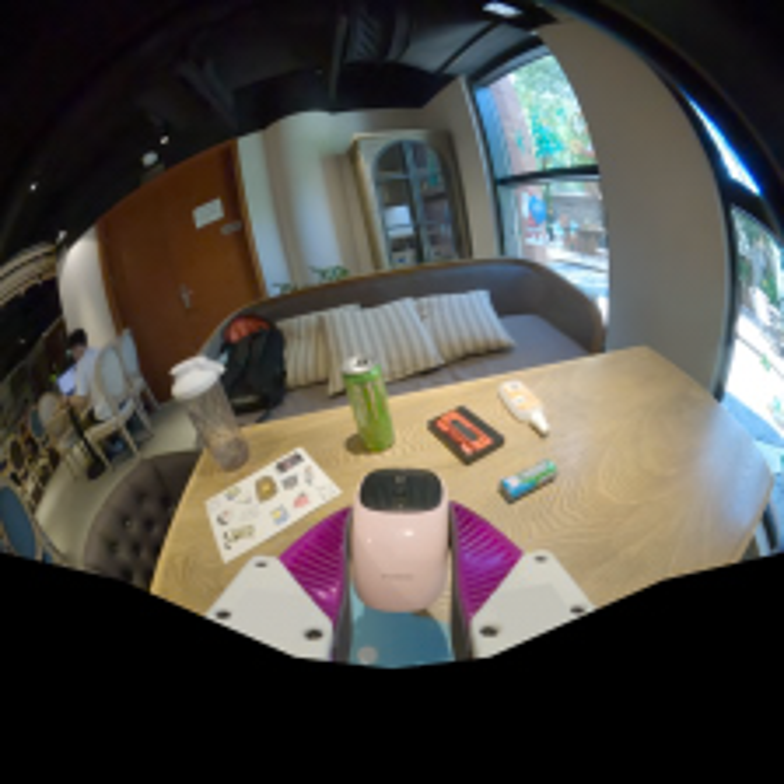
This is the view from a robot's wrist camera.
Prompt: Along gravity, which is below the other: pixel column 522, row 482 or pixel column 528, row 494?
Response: pixel column 528, row 494

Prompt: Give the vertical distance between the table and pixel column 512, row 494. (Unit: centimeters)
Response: about 1.6 cm

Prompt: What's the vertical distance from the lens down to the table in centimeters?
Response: about 33.7 cm

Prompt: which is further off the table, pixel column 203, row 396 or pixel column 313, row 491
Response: pixel column 203, row 396

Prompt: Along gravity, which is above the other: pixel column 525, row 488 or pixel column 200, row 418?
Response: pixel column 200, row 418

